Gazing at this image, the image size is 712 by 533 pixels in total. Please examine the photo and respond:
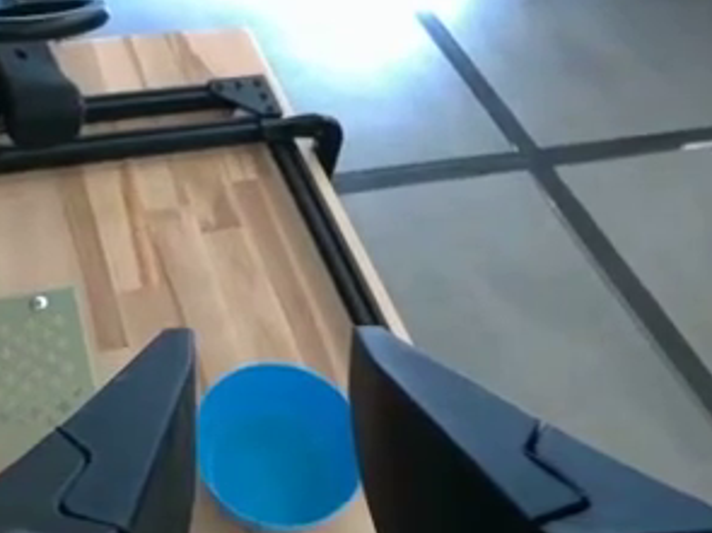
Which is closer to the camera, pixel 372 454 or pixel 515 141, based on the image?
pixel 372 454

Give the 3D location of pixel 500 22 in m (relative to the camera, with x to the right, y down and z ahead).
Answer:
(0.475, -0.823, 2.747)

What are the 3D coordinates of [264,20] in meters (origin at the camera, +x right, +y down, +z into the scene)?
(-0.291, -0.776, 2.447)

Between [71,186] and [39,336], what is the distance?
17.3 cm

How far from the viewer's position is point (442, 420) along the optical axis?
8.0cm

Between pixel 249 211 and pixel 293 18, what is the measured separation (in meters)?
1.927

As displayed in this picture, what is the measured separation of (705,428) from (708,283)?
44.3 centimetres

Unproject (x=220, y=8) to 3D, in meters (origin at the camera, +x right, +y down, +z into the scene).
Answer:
(-0.430, -0.822, 2.446)

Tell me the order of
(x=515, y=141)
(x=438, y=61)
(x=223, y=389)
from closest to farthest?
1. (x=223, y=389)
2. (x=515, y=141)
3. (x=438, y=61)

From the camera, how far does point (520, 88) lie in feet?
8.229

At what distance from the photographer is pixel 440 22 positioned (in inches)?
105.09

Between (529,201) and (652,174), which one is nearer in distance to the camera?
(529,201)

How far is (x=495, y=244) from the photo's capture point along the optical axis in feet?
6.675

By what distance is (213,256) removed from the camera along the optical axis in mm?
675

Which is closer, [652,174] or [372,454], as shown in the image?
[372,454]

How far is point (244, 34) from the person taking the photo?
0.886m

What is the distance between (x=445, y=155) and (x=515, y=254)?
0.360 meters

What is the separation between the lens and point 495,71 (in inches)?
100.01

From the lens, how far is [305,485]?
0.562 meters

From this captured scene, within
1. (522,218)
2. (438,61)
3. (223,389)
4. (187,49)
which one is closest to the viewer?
(223,389)

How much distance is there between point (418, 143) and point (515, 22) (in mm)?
815

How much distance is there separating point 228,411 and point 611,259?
1705 mm

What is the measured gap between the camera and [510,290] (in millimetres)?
1947
